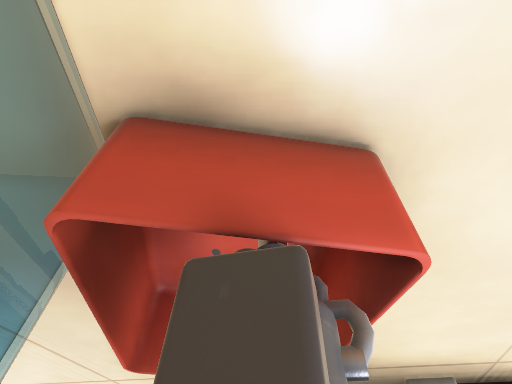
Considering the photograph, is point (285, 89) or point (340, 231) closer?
point (340, 231)

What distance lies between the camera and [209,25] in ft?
0.321

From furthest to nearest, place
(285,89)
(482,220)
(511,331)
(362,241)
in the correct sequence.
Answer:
1. (511,331)
2. (482,220)
3. (285,89)
4. (362,241)

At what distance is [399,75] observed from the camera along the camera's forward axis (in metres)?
0.108

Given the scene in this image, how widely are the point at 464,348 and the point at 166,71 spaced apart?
0.376m

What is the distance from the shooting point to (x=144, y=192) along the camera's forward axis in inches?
3.38

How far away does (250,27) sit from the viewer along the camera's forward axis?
0.321 feet

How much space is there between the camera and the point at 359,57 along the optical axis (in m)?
0.104

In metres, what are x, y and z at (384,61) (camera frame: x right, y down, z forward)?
(0.048, -0.049, 0.104)

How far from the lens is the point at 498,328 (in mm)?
257

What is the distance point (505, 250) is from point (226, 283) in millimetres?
204

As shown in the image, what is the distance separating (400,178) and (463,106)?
0.133 feet

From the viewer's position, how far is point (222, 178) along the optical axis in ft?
0.315

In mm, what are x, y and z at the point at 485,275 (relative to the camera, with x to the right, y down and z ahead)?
(163, 59, 199)

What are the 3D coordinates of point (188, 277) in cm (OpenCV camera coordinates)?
(-1.6, 2.0, 6.6)

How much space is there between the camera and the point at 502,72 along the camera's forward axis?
10.6cm

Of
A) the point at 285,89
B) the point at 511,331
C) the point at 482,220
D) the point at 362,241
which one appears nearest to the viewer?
the point at 362,241

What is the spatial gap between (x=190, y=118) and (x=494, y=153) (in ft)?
0.461

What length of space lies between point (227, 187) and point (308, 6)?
66 millimetres

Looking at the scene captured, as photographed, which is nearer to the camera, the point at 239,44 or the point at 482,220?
the point at 239,44

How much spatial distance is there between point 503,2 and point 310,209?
0.303ft

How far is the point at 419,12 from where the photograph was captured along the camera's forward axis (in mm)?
94

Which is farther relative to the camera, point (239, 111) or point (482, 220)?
point (482, 220)
